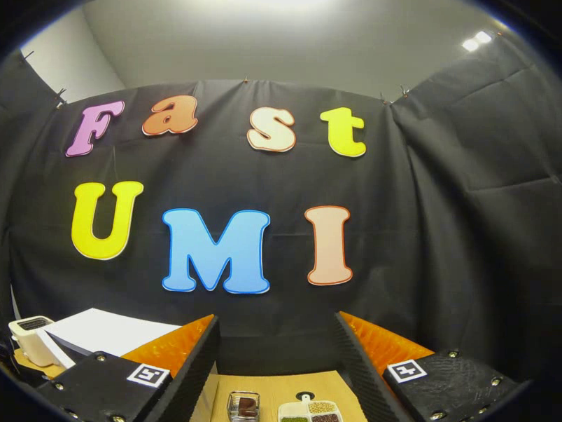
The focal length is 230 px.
The surface at (235, 127) is how far from the surface at (192, 308)? A rough figure will do. Tell me briefly.
The distance is about 70 centimeters.
The surface at (368, 316) is how far from the surface at (157, 207)? A rough figure will do. Tell me briefly.
The distance is about 82 centimeters.
The surface at (371, 160) is how far from the surface at (285, 122)? A rough figure will do. Tell me briefly.
The distance is about 38 centimeters.
In this picture, how far from the camera is the surface at (336, 256)? A rough figure will do. Tell me briefly.
71 centimeters, roughly.
Could you estimate how far the surface at (371, 160) is from the camera? A rough figure will do. Tell me briefly.
Approximately 83 centimeters.
Which one's nearer, the surface at (285, 122) or the surface at (157, 207)? Tell me briefly.
The surface at (157, 207) is nearer the lens.
